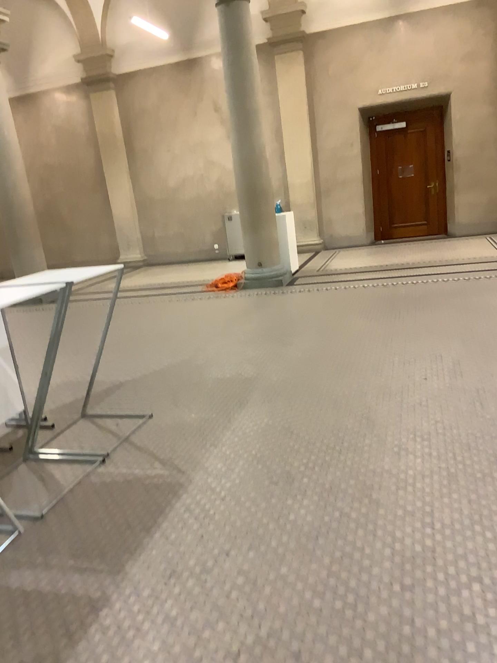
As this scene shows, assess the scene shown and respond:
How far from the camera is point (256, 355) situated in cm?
489

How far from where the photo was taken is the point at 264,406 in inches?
150

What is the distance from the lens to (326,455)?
3.03 meters

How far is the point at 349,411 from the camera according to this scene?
3.56 metres

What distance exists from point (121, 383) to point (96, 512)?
196cm

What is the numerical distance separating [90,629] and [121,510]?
0.78 meters

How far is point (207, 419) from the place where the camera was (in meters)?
3.71

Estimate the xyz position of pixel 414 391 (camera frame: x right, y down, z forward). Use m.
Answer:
(1.13, 0.45, 3.74)

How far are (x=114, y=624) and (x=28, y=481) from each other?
1420 mm

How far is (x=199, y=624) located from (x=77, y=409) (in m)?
2.52

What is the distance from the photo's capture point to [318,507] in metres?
2.56

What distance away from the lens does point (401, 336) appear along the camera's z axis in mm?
4883

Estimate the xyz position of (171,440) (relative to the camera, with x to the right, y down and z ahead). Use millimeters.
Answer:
(-476, 722, 3441)

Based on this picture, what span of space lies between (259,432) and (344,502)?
0.93m

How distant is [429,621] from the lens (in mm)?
1853

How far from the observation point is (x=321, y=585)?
2.07 meters

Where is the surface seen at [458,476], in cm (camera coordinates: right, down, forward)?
(102, 74, 267)

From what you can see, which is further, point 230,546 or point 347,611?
point 230,546

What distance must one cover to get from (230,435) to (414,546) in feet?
4.74
